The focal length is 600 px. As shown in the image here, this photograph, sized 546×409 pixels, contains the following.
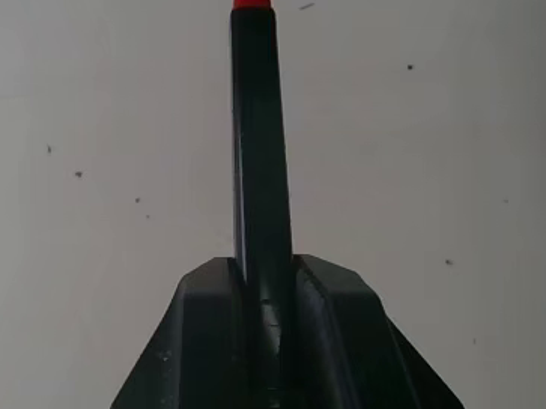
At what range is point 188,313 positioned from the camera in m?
0.071

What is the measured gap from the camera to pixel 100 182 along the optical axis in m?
0.183

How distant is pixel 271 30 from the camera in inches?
4.14

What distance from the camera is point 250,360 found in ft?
0.271

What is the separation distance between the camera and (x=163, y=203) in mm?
173

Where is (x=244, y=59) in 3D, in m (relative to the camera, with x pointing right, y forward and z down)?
(-0.005, 0.103, -0.025)

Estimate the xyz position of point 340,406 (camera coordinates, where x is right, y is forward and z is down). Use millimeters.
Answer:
(7, 65, 22)

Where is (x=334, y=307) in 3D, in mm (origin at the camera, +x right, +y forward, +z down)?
(7, 73, 13)

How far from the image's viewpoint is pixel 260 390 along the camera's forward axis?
0.268ft

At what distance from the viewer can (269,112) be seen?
98 mm

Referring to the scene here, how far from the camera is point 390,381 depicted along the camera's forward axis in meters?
0.066

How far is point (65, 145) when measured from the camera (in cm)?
19.7
